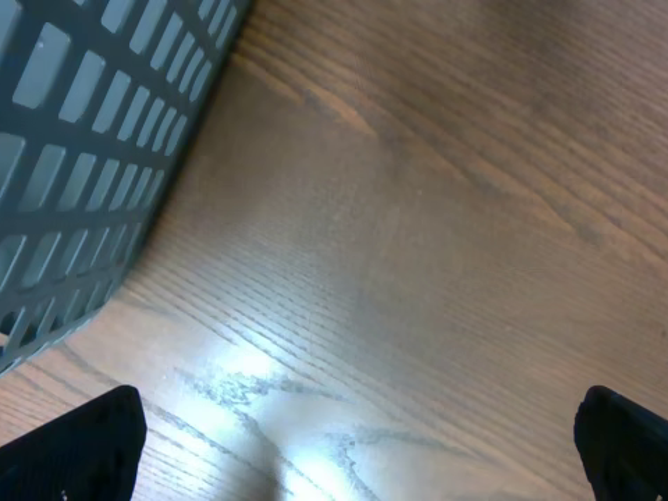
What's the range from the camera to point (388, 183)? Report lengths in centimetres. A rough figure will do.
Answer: Its depth is about 33 centimetres.
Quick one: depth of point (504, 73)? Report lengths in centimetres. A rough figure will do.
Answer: Depth: 32 centimetres.
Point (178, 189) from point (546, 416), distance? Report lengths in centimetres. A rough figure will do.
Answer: My estimate is 32 centimetres.
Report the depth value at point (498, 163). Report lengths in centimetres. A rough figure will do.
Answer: The depth is 33 centimetres.
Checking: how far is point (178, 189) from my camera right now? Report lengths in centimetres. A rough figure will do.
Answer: Looks like 34 centimetres.
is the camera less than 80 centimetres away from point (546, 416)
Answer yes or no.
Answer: yes
